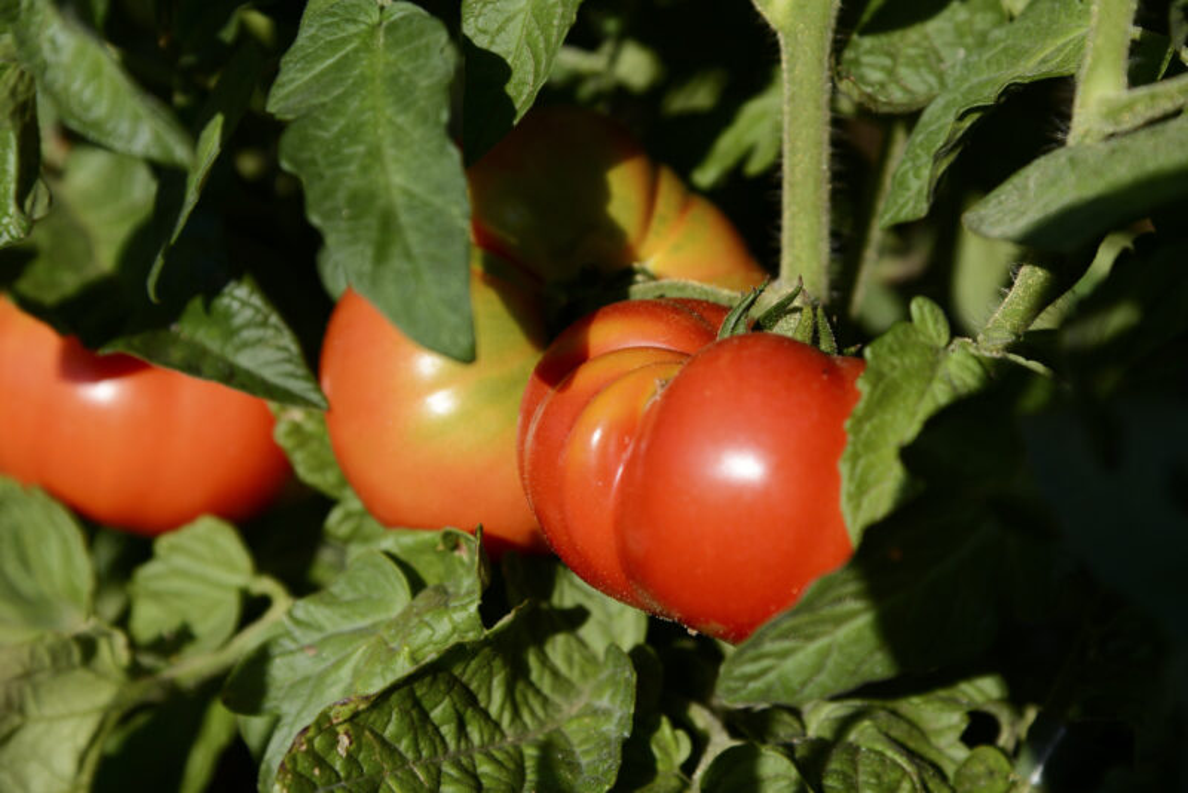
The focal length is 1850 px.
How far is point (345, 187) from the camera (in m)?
0.366
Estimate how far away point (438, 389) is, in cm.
45.2
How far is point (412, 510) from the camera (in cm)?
46.6
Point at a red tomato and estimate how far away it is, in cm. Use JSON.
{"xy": [542, 241], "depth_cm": 47.5}
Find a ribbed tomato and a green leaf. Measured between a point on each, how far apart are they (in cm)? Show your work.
Ribbed tomato: pixel (689, 464), depth ≈ 36.4 cm
Green leaf: pixel (878, 614), depth ≈ 35.6 cm
Difference in the image plane ≈ 4.6 cm
Depth difference = 36.4 - 35.6 = 0.8 cm
Total distance = √(difference in the image plane² + depth difference²) = √(4.6² + 0.8²) = 4.7 cm
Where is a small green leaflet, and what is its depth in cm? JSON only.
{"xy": [208, 146], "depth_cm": 40.8}
